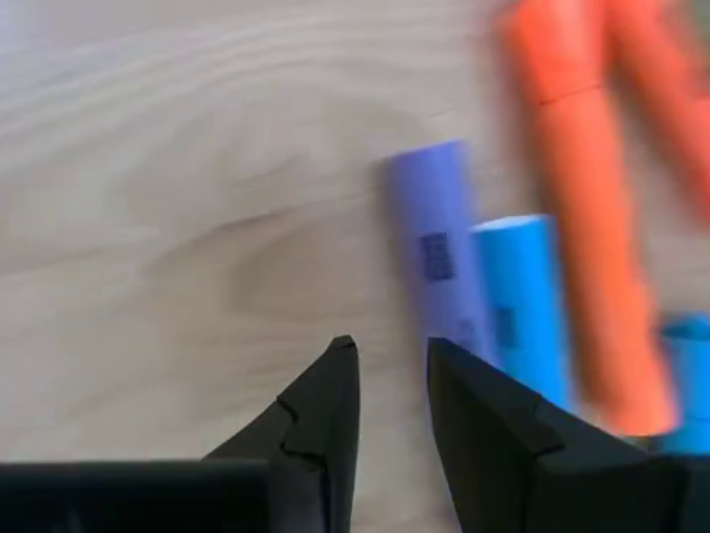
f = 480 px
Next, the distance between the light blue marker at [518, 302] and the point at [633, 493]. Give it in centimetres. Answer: 8.2
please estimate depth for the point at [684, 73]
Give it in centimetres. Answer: 12.4
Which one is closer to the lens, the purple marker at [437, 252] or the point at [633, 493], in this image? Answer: point at [633, 493]
